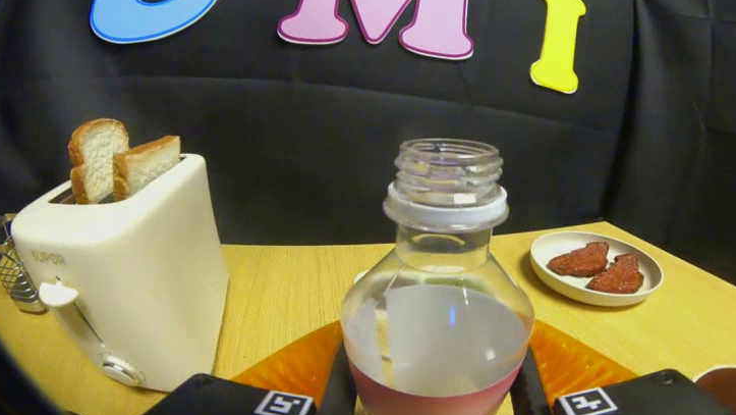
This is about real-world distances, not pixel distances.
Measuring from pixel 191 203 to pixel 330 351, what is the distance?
20.3 centimetres

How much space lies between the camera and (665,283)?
1.056 ft

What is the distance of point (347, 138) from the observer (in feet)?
1.705

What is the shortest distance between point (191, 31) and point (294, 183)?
1.074 feet

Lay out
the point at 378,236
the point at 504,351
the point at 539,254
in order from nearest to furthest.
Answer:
the point at 504,351, the point at 539,254, the point at 378,236

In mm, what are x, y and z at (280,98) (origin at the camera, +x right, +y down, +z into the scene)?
(-139, -182, 468)

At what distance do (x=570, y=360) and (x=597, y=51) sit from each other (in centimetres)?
88.9

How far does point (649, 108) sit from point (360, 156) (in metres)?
0.858

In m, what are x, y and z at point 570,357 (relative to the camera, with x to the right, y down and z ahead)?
(0.065, 0.062, 0.088)

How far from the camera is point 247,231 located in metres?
0.526

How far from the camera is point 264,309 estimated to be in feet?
1.057

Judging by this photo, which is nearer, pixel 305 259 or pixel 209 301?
pixel 209 301

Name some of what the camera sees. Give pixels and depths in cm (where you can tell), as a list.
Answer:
- small wire holder [16, 269]
- wooden table [694, 320]: 23.1 cm
- cup [735, 391]
- white dish [593, 267]: 36.4 cm
- orange plate [582, 367]: 8.0 cm
- white toaster [131, 278]

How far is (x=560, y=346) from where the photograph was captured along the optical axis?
9.7 cm

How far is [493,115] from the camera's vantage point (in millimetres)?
586

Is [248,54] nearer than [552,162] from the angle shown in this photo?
Yes

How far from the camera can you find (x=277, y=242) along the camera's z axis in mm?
547

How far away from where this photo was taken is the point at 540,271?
35.7cm
